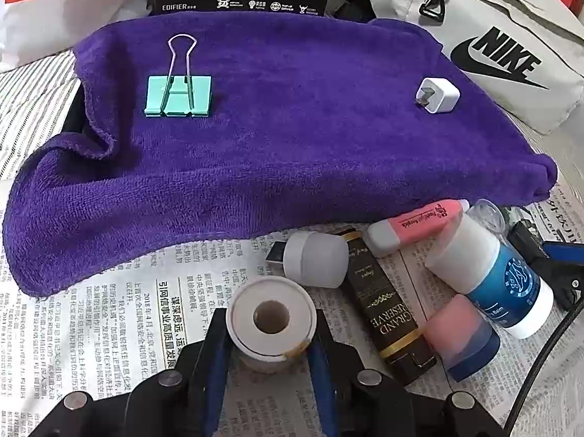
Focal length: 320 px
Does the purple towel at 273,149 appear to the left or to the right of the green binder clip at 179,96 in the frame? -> Right
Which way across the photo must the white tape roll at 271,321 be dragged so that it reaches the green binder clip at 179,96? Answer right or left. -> Left
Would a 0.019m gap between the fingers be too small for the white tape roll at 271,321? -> Yes
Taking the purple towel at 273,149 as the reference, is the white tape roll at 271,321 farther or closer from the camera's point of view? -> Closer
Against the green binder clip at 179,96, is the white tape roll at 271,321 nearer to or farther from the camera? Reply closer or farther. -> Closer
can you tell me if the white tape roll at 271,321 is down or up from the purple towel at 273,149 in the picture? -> Down
